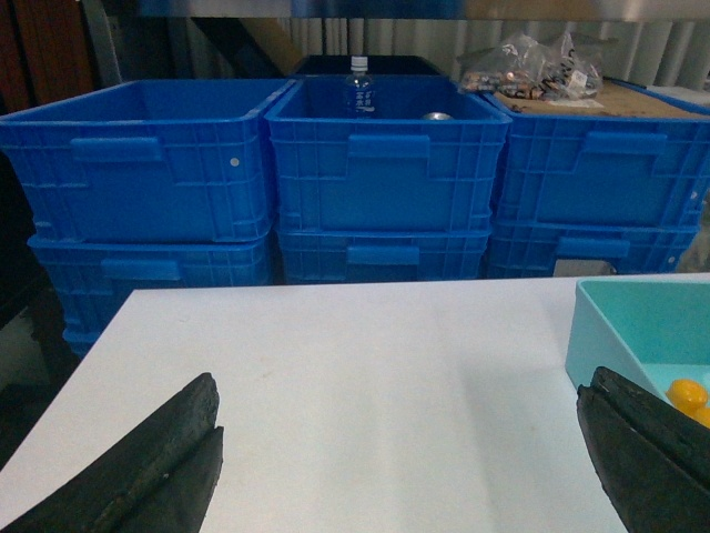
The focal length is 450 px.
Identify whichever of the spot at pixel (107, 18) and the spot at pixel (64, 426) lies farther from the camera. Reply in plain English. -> The spot at pixel (107, 18) lies farther out.
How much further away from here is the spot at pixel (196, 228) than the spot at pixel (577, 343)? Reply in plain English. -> About 6.3 inches further away.
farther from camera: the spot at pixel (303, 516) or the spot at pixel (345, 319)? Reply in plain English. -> The spot at pixel (345, 319), by depth.
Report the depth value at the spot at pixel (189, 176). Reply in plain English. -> Its depth is about 21.7 inches.
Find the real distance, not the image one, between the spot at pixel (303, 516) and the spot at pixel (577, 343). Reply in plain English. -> That's roughly 11.4 inches.
